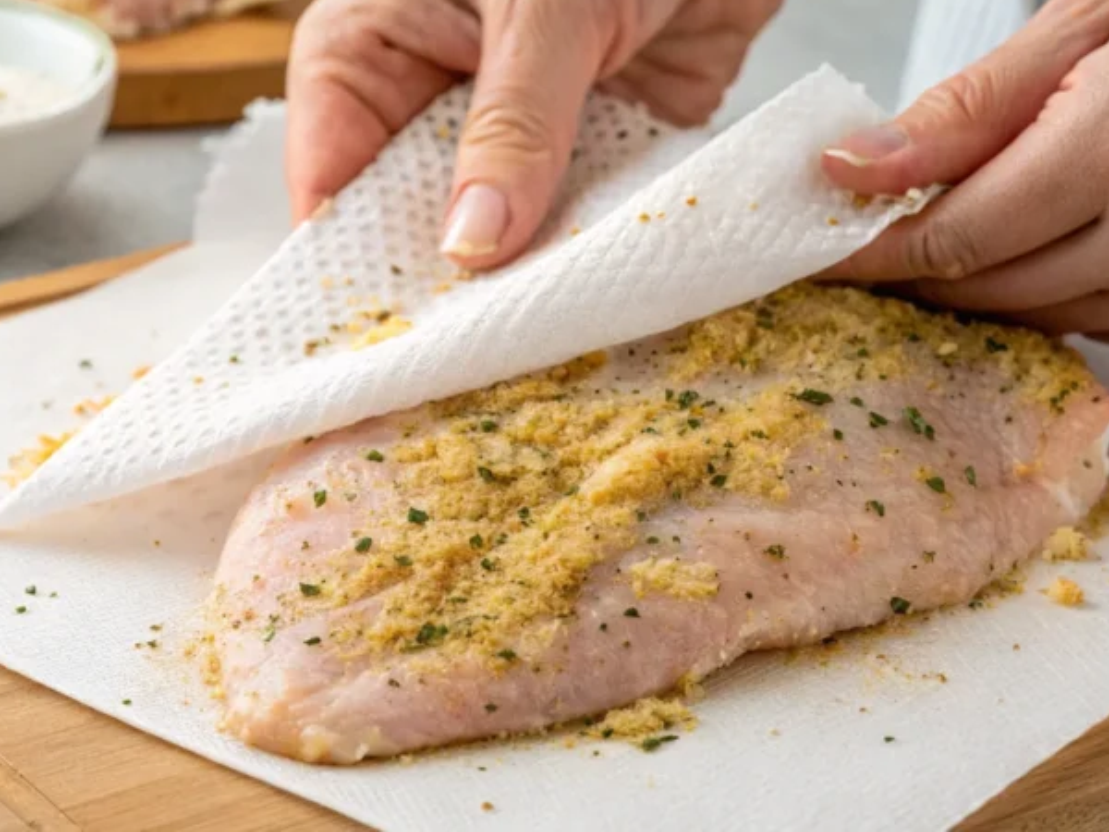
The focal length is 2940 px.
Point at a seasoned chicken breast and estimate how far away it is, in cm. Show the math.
Pixel: (647, 520)
Opposite edges: (217, 642), (1102, 391)
Apparent span = sqrt((1102 - 217)^2 + (642 - 391)^2) = 920 px
Real span: about 18.5 cm
Depth = focal length * real span / apparent span = 2940 * 18.5 / 920 = 59.1 cm
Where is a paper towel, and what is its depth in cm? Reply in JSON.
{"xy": [494, 320], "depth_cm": 61.0}
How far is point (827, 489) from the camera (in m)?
0.60
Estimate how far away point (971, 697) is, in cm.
57.4
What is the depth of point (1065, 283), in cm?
63.6
